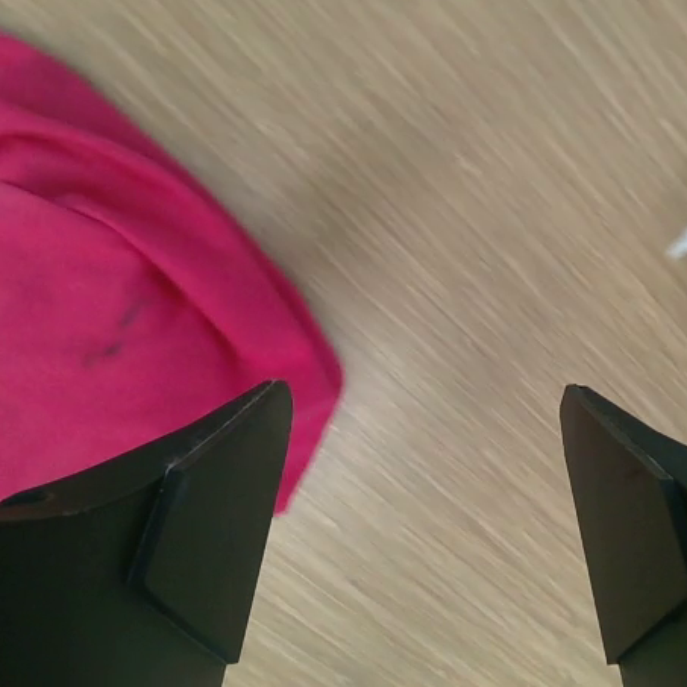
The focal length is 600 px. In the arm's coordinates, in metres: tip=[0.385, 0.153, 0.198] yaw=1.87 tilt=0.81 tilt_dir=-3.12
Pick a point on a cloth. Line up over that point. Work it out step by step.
Cloth: at (116, 308)
Spot straight below the gripper: (335, 323)
Offset right in the image ≈ -0.095 m
Offset up in the image ≈ 0.015 m
Image right, in the arm's axes = (cos(yaw), sin(yaw)) = (cos(1.87), sin(1.87)) = (-0.295, 0.956)
Image up, in the arm's axes = (-sin(yaw), cos(yaw)) = (-0.956, -0.295)
Move = offset right × image right + offset up × image up = -0.095 × (-0.295, 0.956) + 0.015 × (-0.956, -0.295) = (0.014, -0.095) m
New position = tip + move = (0.385, 0.153) + (0.014, -0.095) = (0.399, 0.058) m
Distance to move = √(0.014² + (-0.095)²) = 0.096 m
Already lined up (within 0.02 m)? 0.096 ≥ 0.02, so no
